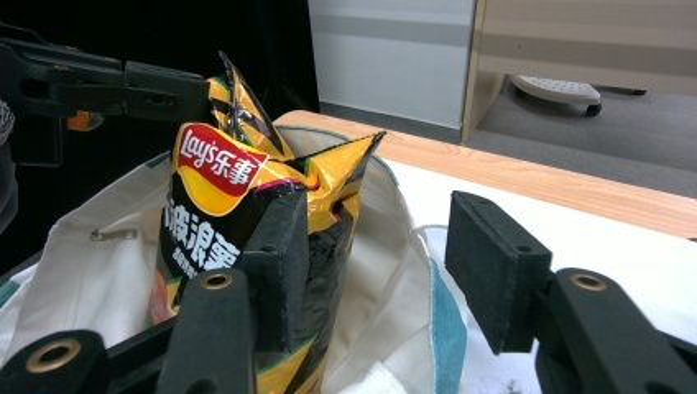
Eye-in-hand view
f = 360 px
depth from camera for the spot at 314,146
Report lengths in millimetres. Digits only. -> 248
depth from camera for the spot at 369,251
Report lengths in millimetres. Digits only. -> 263
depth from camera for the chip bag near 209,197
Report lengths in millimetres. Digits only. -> 169
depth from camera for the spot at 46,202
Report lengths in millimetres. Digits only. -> 1100
